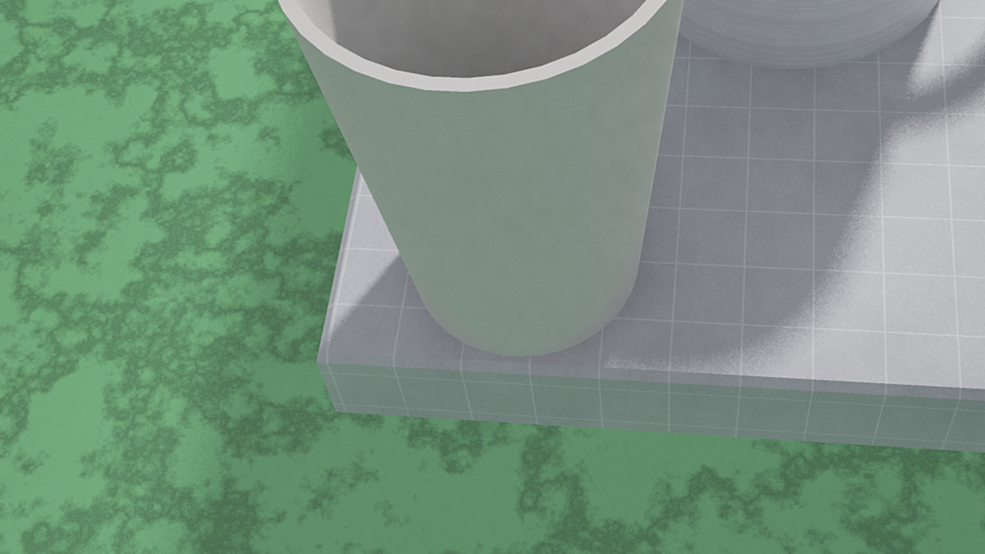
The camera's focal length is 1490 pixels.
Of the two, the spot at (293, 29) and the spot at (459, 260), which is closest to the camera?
spot at (293, 29)
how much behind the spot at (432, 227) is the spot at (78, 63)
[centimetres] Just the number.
115.7
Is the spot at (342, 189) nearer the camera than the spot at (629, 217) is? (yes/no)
No.
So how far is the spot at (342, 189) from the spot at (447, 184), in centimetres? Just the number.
107.0
